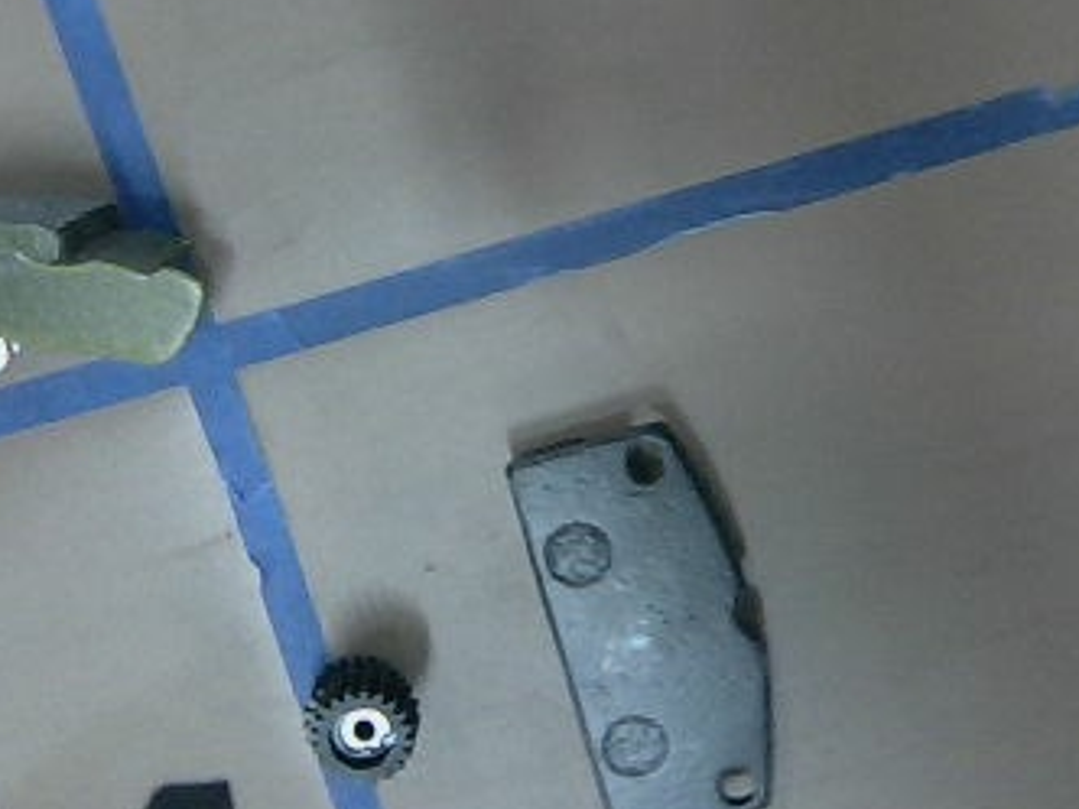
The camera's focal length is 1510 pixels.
To fit around the small black bearing gear at pixel 359,713, the fingers should spread 23 millimeters.
The camera is separated from the small black bearing gear at pixel 359,713 by 306 millimeters.
